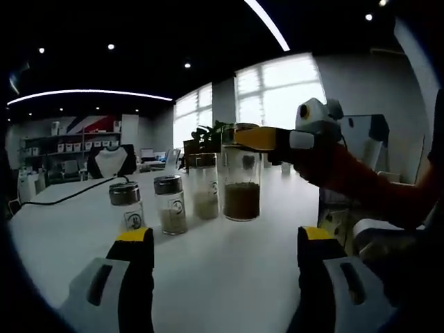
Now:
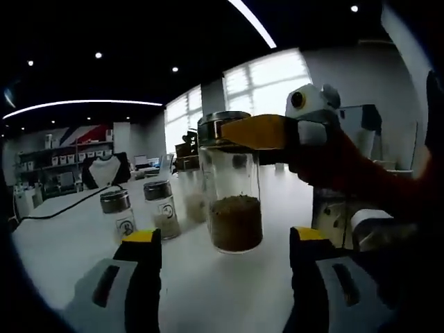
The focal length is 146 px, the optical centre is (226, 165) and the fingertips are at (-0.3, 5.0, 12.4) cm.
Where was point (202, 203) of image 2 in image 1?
[212, 200]
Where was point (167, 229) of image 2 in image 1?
[175, 225]
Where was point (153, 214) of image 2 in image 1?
[161, 209]
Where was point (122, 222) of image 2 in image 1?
[131, 215]
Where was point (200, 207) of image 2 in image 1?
[209, 204]
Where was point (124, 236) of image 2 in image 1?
[131, 229]
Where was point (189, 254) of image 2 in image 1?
[197, 251]
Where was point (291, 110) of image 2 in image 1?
[299, 118]
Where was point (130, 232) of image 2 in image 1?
[137, 227]
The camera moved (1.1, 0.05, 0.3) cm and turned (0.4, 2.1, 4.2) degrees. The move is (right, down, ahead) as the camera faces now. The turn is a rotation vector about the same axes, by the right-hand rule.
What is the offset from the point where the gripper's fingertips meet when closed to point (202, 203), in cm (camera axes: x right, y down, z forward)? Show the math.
Match in image 1: (212, 200)
Lens distortion: small
With the camera's turn undone = (212, 200) rotated by (-0.4, -2.1, -4.2) degrees = (209, 202)
Disparity in x = 209 - 202 = 7 px, too small to triangulate
Depth: about 25.9 cm
Right of the camera: about -4.4 cm
Down from the camera: about 7.0 cm
From the fingertips = (right, down, depth) - fingertips = (-4.4, 7.0, 25.9) - (-0.3, 5.0, 12.4) = (-4.1, 2.0, 13.5) cm
If I closed now, would that point be between the fingertips? no
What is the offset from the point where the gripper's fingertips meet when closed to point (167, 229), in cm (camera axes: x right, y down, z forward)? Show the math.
Match in image 1: (175, 225)
Lens distortion: too large to triangulate
Depth: about 19.6 cm
Right of the camera: about -9.0 cm
Down from the camera: about 9.9 cm
From the fingertips = (right, down, depth) - fingertips = (-9.0, 9.9, 19.6) - (-0.3, 5.0, 12.4) = (-8.7, 4.9, 7.2) cm
If I closed now, would that point be between the fingertips? no
